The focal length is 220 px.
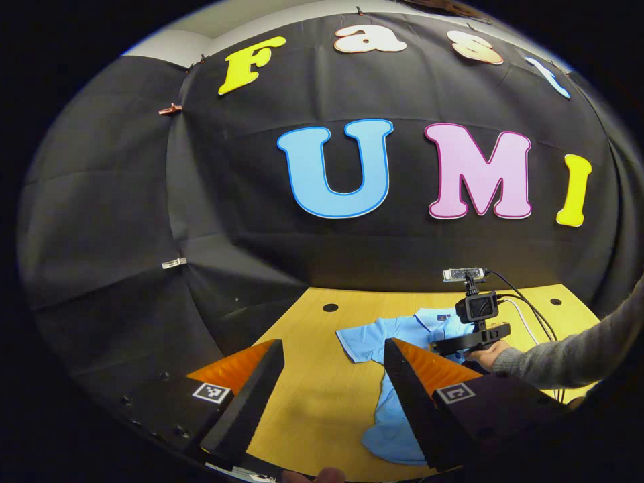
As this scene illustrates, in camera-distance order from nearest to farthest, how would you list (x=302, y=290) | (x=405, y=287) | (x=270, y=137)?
(x=270, y=137) → (x=405, y=287) → (x=302, y=290)

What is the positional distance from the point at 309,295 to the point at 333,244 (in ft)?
0.85

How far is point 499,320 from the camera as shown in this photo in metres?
0.44

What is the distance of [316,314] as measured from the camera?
2.149 ft

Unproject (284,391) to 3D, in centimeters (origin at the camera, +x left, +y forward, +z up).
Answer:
(8.4, 33.6, -35.0)

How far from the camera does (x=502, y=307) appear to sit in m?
0.50

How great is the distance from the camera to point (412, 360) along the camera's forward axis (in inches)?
4.04

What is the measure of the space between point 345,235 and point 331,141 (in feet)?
1.07

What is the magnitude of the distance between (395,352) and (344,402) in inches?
12.53

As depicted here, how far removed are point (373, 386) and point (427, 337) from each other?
23.4cm

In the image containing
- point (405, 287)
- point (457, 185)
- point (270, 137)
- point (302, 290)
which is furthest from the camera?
point (302, 290)

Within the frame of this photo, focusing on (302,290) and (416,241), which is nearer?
(416,241)

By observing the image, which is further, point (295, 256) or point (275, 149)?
point (295, 256)

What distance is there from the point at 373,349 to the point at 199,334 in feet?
2.18

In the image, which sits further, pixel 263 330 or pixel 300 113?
pixel 263 330

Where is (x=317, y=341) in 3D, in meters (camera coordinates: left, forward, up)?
(0.015, 0.521, -0.304)

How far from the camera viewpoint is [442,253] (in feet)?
1.95

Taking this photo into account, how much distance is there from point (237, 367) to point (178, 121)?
1.01 metres

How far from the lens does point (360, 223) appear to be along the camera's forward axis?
62.8 centimetres

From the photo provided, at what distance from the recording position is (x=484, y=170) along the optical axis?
0.45 meters

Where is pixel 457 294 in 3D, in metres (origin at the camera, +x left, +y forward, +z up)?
(-0.500, 0.658, -0.221)

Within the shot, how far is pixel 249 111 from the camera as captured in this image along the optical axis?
1.890ft

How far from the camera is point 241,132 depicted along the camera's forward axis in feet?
2.01
